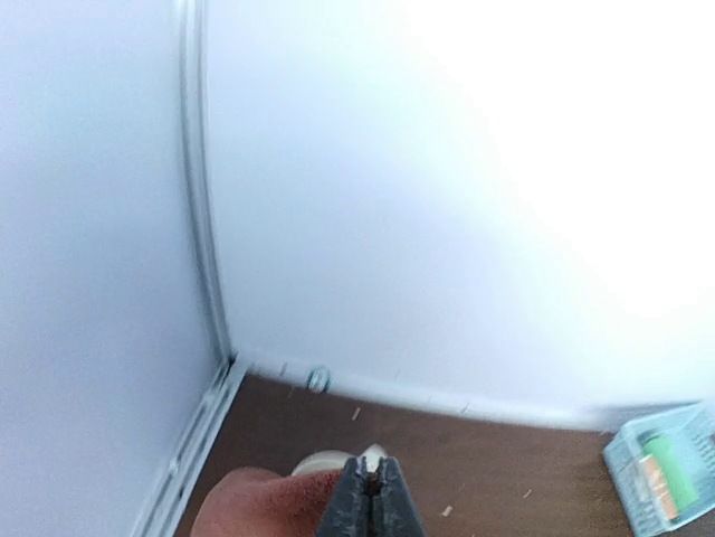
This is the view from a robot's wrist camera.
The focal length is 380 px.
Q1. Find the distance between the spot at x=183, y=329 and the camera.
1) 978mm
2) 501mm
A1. 2) 501mm

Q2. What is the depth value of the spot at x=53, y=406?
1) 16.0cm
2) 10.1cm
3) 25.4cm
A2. 3) 25.4cm

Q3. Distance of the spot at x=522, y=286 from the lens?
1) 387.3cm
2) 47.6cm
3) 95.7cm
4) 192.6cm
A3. 2) 47.6cm

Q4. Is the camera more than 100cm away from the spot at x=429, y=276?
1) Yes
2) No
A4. 2) No

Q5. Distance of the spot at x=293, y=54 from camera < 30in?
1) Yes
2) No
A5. 1) Yes

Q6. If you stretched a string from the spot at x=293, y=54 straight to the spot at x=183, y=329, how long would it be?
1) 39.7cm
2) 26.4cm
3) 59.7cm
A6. 1) 39.7cm

